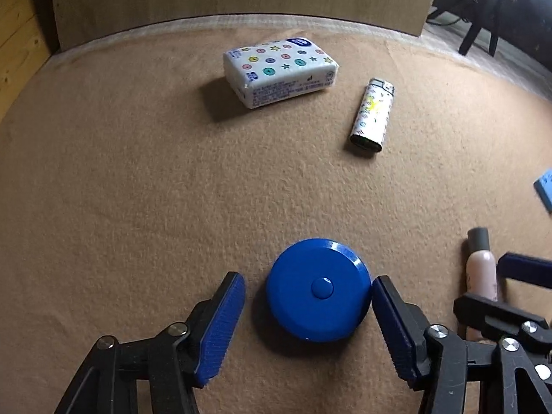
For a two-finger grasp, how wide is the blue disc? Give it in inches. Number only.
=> 1.8
